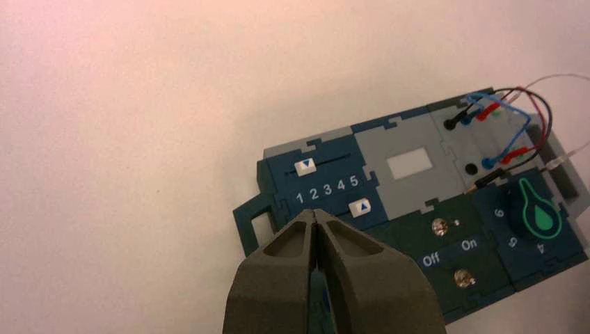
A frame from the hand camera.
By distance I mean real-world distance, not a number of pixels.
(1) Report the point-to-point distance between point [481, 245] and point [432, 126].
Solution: That's roughly 0.137 m.
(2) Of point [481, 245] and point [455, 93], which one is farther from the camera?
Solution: Point [455, 93], by depth.
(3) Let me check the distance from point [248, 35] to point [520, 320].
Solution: approx 0.530 m
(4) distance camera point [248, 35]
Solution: Depth: 0.446 m.
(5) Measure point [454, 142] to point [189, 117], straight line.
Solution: They're about 0.328 m apart.
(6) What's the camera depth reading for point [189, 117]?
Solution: Estimated at 0.399 m.
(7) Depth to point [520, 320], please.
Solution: Close to 0.375 m.
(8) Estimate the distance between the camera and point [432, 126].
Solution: Roughly 0.342 m from the viewpoint.
